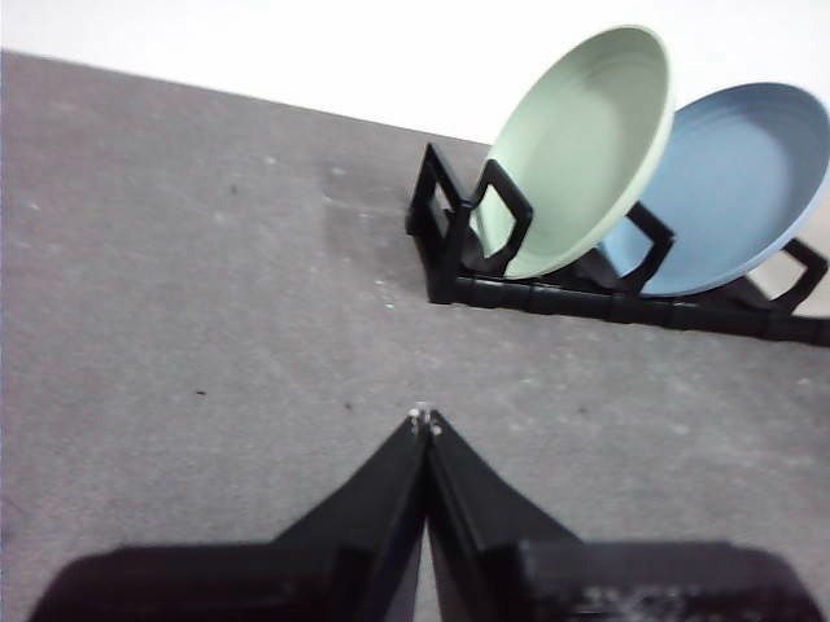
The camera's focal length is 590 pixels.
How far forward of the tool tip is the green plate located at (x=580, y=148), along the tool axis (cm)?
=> 36.3 cm or so.
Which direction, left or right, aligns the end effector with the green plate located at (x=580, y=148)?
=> Right for the green plate located at (x=580, y=148).
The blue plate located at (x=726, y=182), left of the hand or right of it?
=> Right, no doubt.
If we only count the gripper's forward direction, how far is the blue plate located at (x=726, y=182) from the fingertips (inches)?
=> 14.7 in or so.
